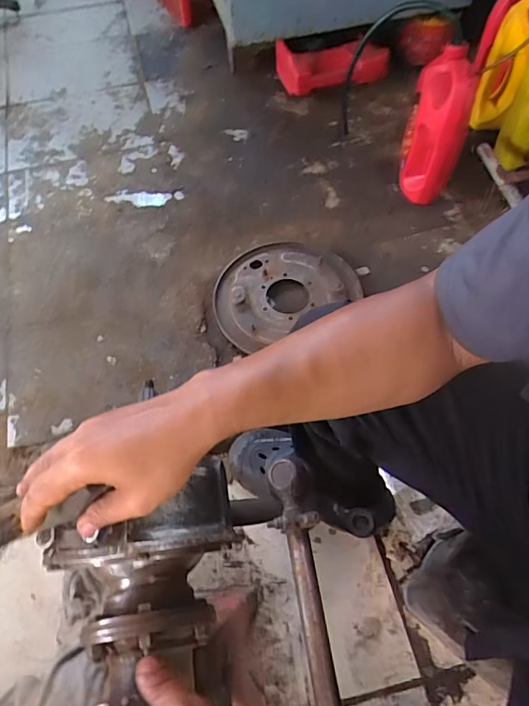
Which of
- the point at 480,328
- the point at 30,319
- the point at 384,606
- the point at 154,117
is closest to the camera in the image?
the point at 480,328

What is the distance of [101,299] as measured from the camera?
0.986m

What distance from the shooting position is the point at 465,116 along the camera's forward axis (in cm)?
83.5

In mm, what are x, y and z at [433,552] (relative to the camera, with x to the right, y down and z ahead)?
(246, 290, 687)

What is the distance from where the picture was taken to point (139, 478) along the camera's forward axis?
315 mm

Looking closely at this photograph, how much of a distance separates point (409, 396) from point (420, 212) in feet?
2.452

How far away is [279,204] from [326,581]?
0.770 metres

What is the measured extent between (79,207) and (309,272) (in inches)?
23.43

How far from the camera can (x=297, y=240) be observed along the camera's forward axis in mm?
1006

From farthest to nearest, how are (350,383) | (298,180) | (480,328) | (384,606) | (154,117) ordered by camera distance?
(154,117) → (298,180) → (384,606) → (350,383) → (480,328)

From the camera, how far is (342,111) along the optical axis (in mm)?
1082

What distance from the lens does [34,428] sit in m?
0.862

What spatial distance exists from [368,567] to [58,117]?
1.333 metres

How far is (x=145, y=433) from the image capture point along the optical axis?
315mm

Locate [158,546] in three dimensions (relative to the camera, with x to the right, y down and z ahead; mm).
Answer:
(-93, 170, 414)

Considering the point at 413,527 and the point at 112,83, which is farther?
the point at 112,83

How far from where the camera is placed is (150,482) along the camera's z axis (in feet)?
1.039

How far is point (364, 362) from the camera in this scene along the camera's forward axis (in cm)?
34.8

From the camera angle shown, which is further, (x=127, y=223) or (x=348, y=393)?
(x=127, y=223)

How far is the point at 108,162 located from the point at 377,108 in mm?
687

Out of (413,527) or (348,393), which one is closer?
(348,393)

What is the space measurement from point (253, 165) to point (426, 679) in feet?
3.359

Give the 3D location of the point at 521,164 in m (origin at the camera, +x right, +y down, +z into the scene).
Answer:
(0.526, -0.386, 0.966)
